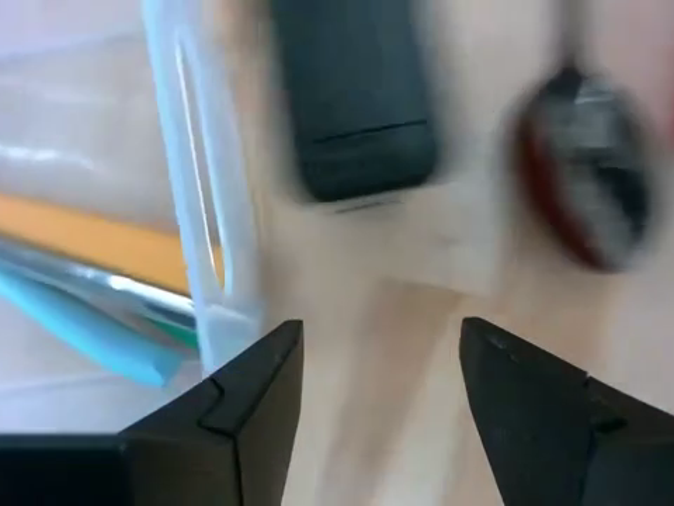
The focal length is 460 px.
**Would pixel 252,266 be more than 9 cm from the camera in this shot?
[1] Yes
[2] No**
[1]

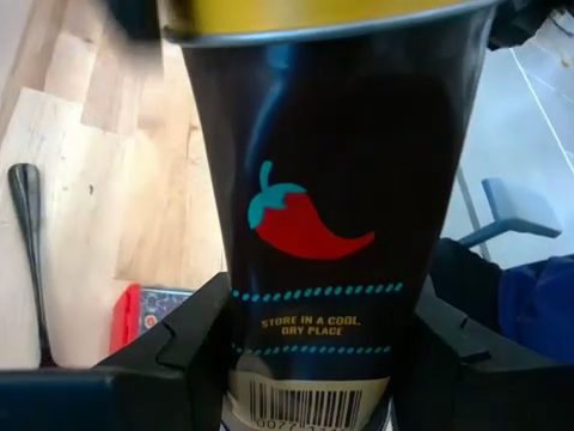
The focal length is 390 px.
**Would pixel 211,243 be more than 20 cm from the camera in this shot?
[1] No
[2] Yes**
[2]

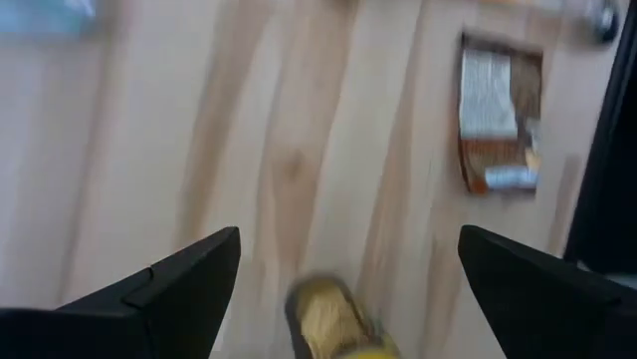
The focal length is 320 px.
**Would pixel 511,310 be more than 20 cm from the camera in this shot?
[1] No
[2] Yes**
[1]

